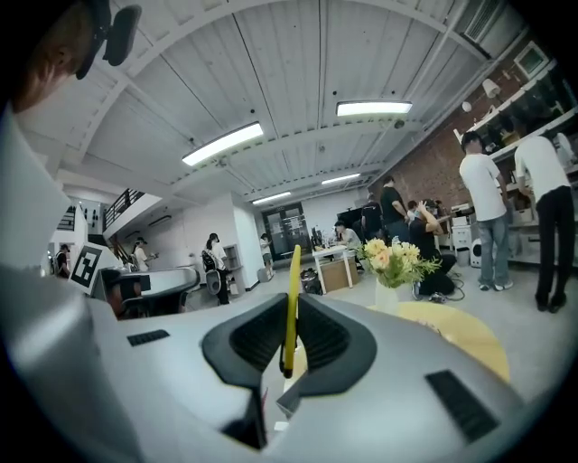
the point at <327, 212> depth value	478.7 cm
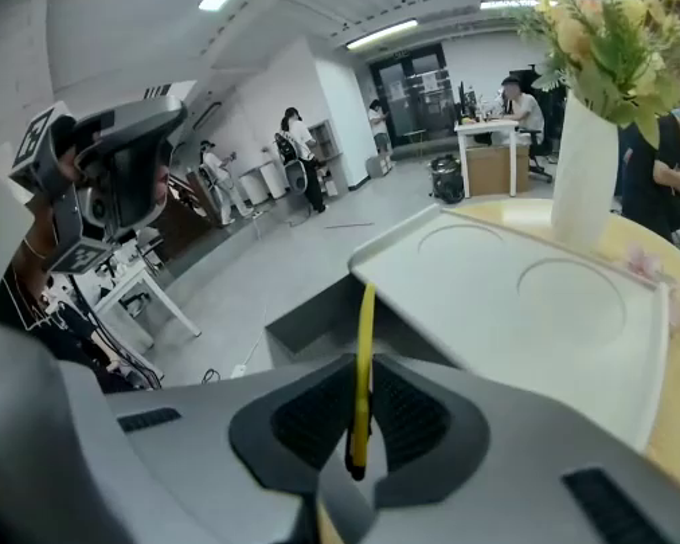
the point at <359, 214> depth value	254.7 cm
